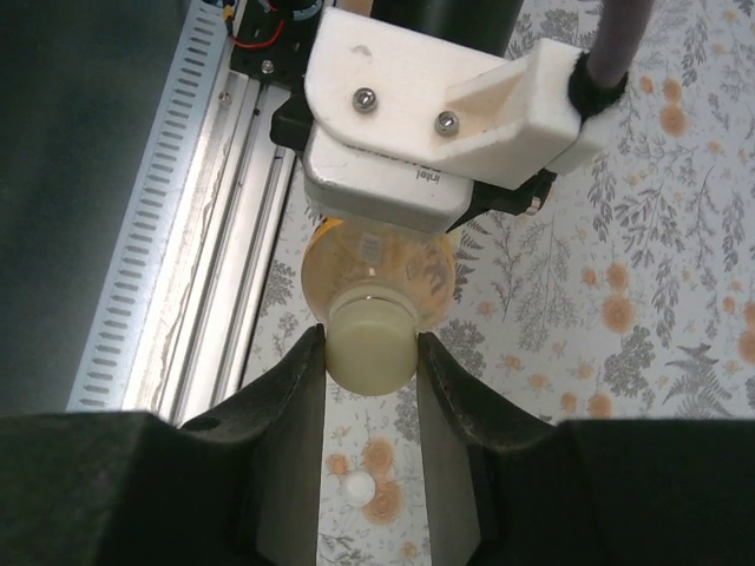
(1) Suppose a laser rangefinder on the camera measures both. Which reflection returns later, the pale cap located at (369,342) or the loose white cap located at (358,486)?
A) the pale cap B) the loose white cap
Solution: B
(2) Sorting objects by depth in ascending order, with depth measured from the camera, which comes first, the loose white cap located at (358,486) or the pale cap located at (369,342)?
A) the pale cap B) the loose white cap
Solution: A
